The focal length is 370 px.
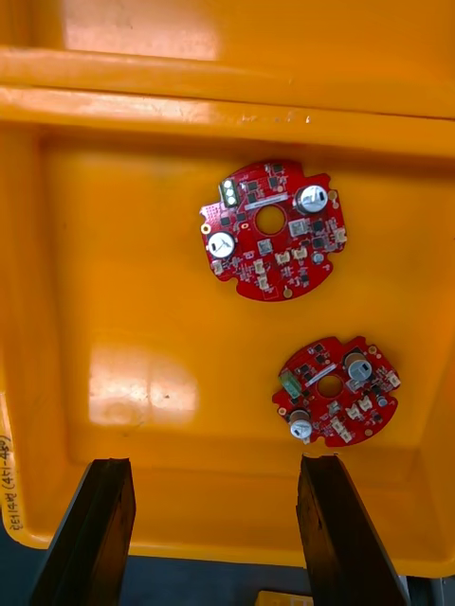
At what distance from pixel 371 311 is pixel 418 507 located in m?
0.17

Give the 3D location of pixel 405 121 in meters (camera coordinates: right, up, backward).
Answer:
(0.085, 0.079, -0.168)

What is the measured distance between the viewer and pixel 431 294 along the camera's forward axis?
26.4 cm

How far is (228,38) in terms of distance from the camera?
214 mm

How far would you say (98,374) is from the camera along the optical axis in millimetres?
294

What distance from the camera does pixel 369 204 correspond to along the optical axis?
24.4 centimetres

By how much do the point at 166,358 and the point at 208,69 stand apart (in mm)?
197

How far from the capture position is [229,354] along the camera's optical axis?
28.5 cm

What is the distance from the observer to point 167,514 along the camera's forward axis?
0.29 meters

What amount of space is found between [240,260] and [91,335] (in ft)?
0.42

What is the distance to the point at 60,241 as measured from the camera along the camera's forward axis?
257mm

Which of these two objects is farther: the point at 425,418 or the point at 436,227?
the point at 425,418

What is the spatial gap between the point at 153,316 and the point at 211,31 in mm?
185

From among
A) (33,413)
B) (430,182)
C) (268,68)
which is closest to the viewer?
(268,68)

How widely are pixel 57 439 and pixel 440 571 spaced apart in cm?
30.5

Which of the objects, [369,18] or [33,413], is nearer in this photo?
[369,18]

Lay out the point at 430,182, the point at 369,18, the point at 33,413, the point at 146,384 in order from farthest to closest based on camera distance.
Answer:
the point at 146,384
the point at 33,413
the point at 430,182
the point at 369,18

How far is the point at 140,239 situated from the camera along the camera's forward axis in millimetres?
255

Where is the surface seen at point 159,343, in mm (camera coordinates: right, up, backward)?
(-44, -37, -283)

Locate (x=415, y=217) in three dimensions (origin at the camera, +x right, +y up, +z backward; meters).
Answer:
(0.131, 0.051, -0.246)

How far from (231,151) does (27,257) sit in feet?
0.48

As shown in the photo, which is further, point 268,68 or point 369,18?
point 369,18

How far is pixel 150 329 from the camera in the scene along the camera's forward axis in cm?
27.9
